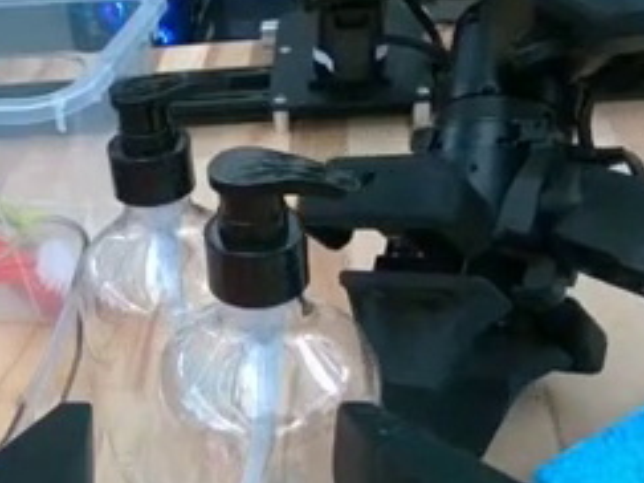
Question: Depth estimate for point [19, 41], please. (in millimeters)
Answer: 538 millimeters

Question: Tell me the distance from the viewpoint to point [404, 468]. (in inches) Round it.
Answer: 3 inches

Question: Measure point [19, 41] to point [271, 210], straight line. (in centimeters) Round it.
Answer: 36 centimeters

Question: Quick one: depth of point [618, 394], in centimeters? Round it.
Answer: 42 centimeters

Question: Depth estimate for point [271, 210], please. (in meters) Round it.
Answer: 0.25 meters

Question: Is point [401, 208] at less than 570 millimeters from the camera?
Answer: Yes

